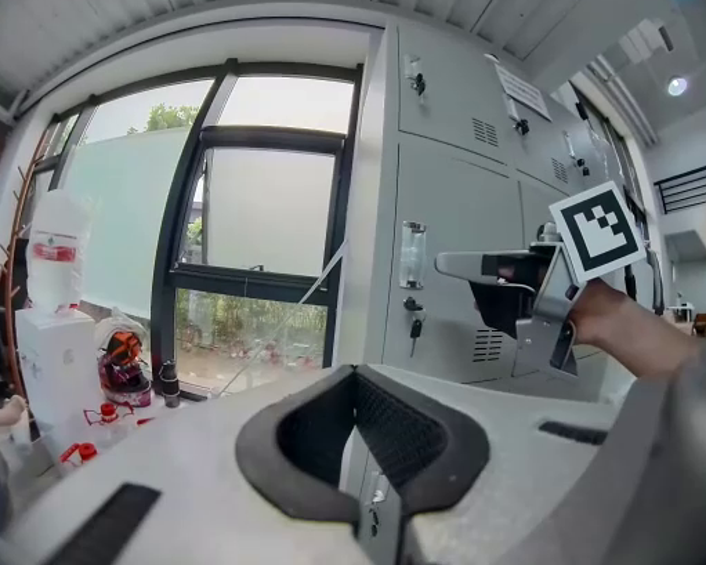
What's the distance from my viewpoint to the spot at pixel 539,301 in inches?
5.3 inches
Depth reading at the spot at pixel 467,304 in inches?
13.2 inches
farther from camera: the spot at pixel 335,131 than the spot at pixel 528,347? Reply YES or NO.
YES
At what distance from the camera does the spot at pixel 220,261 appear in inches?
43.0 inches
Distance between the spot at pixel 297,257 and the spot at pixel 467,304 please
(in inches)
37.3 inches
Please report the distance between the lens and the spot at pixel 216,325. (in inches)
41.4 inches
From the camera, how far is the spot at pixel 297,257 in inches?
44.1 inches
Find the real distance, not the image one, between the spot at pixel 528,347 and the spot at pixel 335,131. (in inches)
51.6 inches
